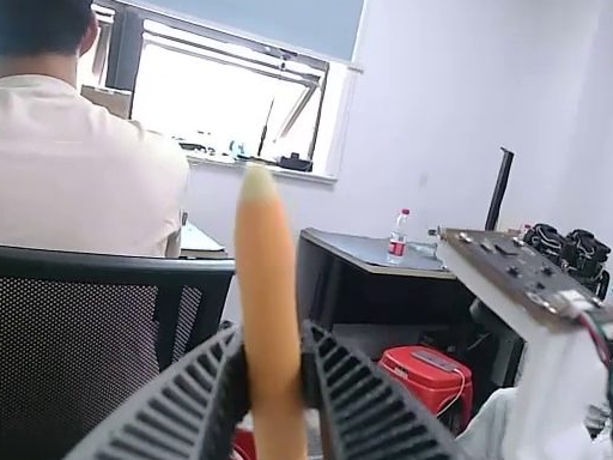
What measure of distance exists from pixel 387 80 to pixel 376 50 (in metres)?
0.16

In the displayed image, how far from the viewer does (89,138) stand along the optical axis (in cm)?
62.0

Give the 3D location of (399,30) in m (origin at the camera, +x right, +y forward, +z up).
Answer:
(0.446, 2.640, 0.960)

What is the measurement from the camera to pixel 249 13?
2.27m

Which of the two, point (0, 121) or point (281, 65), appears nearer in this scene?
point (0, 121)

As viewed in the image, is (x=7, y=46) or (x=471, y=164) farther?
(x=471, y=164)

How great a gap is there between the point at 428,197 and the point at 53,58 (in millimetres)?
2536

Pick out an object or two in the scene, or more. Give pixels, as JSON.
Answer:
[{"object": "yellow pen", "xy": [265, 240]}, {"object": "window", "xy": [214, 109]}]

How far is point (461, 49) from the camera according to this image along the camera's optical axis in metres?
2.83

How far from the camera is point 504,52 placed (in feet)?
9.68

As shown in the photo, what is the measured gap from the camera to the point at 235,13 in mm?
2243

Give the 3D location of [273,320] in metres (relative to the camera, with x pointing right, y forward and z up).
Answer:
(-0.007, 0.115, -0.019)

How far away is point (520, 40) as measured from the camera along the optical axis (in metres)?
2.97

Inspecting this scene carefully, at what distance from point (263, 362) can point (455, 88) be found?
9.784 ft

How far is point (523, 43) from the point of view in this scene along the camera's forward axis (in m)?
2.99

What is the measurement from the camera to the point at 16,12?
0.59 metres

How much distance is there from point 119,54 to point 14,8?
1.59 meters
